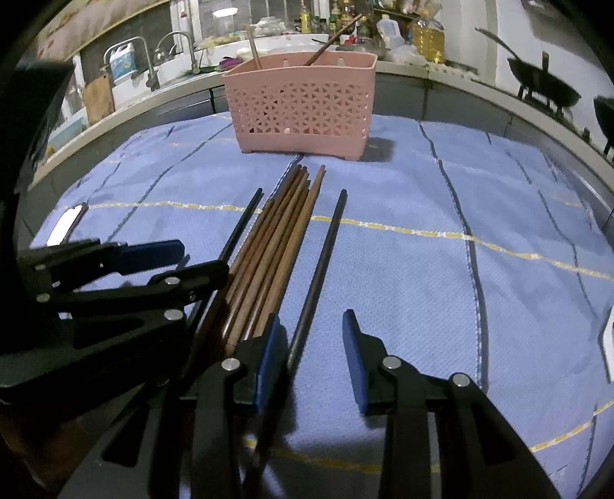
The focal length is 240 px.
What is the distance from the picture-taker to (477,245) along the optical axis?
14.8 centimetres

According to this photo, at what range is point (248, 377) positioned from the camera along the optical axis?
71mm

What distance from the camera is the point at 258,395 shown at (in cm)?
6.3

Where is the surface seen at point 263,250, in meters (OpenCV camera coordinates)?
(-0.031, -0.008, 0.156)

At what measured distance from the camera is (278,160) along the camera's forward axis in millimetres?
239

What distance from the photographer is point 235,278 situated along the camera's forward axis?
0.145 meters

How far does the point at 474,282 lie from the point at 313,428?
0.438 ft

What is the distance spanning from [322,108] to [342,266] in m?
0.160

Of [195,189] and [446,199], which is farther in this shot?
[195,189]

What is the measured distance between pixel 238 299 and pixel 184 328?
6.7cm

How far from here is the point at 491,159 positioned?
0.250m

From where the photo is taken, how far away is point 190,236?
0.174 metres

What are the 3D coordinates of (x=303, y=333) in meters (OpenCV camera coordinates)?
(-0.003, 0.039, 0.123)

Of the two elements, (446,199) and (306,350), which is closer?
(306,350)

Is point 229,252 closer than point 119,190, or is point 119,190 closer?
point 229,252

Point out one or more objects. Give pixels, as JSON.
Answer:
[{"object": "sink tap", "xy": [151, 79]}]

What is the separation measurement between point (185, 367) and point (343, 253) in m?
0.121

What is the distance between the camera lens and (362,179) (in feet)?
0.680
